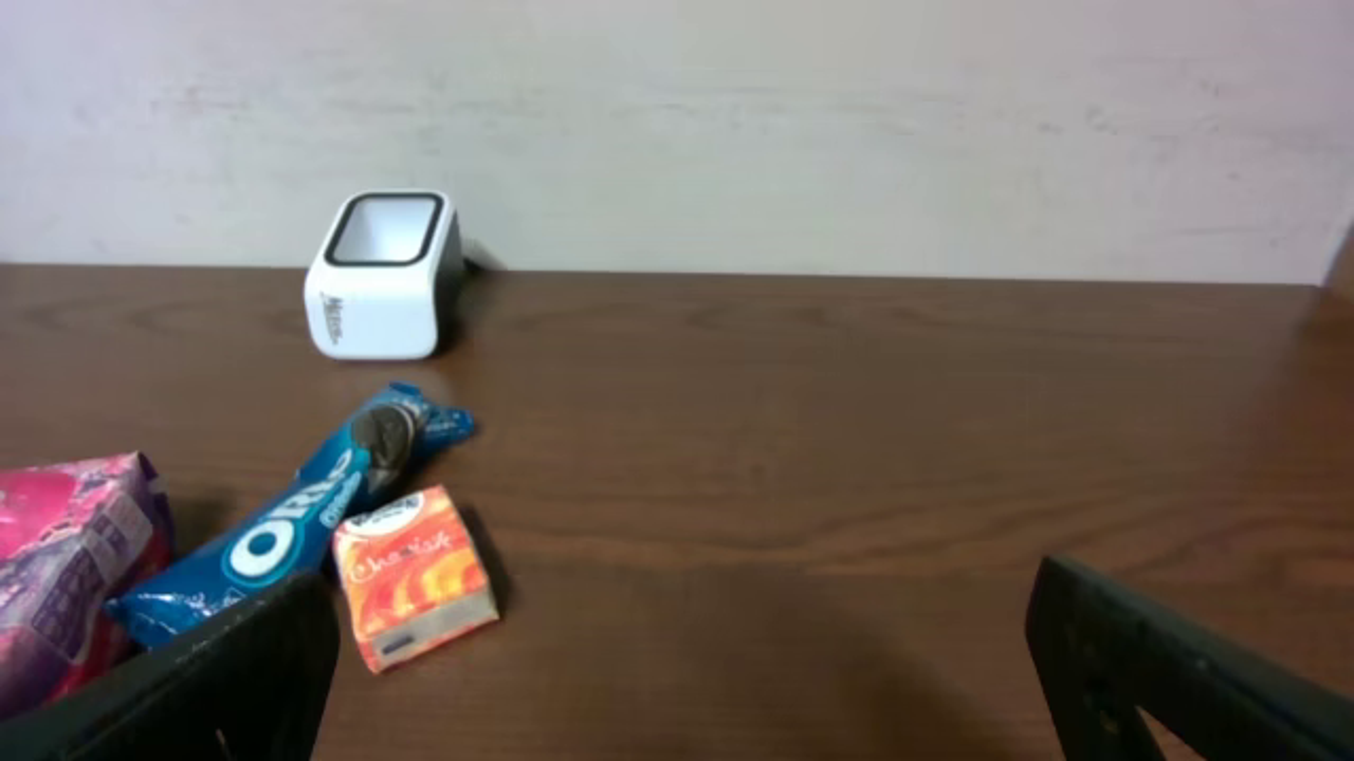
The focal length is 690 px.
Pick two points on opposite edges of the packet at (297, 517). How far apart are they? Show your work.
Real span ≈ 17.2 cm
Edges: (138, 641), (441, 407)
Apparent span = √((441 - 138)² + (641 - 407)²) = 383 px
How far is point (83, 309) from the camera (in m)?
0.55
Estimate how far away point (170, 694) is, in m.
0.07
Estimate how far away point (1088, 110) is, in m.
0.53
